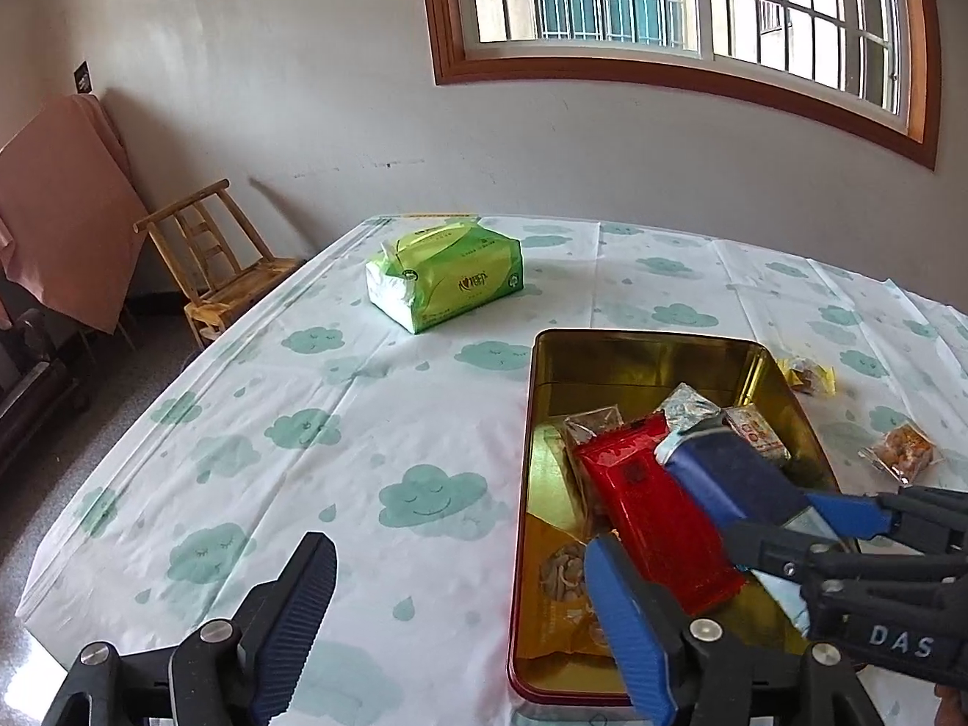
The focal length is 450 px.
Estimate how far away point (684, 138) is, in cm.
92.0
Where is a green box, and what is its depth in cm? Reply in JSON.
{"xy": [435, 274], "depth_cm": 39.4}
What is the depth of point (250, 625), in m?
0.08
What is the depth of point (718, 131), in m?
0.87
